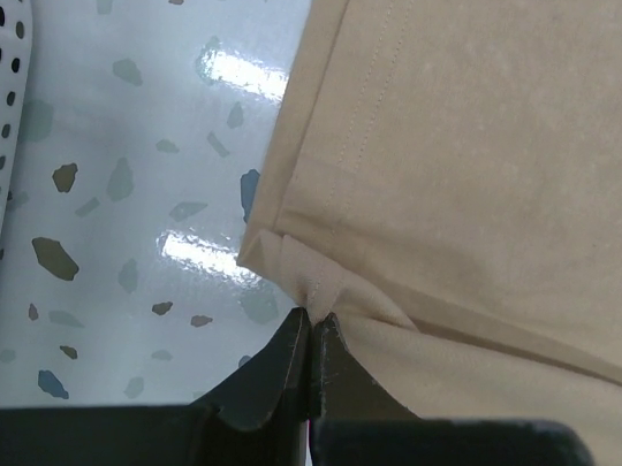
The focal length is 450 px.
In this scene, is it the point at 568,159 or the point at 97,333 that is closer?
the point at 568,159

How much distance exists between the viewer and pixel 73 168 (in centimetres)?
17.9

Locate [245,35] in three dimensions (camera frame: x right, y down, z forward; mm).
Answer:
(-23, -72, 166)

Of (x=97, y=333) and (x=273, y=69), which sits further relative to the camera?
(x=97, y=333)

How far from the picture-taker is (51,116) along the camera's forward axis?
0.176 m

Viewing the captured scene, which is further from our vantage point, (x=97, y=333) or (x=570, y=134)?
(x=97, y=333)

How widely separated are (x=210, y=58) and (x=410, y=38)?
0.073m

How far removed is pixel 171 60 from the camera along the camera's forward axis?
6.67 inches

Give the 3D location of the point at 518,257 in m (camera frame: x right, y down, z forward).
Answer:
(0.083, 0.010, 0.173)

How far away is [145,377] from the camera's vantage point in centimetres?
19.2

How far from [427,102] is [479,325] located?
0.090 metres

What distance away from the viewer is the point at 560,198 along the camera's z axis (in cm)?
16.8

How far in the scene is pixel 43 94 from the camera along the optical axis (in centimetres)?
17.4

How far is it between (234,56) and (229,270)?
8.1 cm

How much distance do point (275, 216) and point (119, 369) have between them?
9.4 centimetres

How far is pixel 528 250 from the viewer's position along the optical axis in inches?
6.77

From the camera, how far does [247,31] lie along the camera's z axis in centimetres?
16.6

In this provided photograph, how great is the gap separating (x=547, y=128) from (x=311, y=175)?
91mm

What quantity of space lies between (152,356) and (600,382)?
187 mm

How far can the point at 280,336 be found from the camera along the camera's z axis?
115 millimetres

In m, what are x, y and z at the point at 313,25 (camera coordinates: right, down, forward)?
(0.001, -0.075, 0.164)
